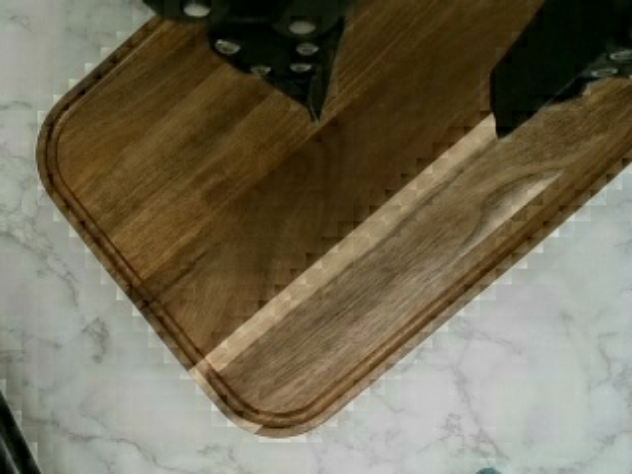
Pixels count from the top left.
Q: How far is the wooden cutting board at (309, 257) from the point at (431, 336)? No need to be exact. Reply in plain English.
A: approx 4 in
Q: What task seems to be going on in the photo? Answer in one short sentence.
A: An empty gripper is held open over a wooden board, but the exact task isn't clear.
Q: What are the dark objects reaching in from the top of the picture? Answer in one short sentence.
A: They are the black fingers of a gripper, with round metal fasteners on them.
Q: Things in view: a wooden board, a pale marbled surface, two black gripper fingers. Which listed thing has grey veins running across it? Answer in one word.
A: Surface
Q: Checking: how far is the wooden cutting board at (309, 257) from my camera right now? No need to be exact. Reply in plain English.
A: It's roughly 17 in from the lens.
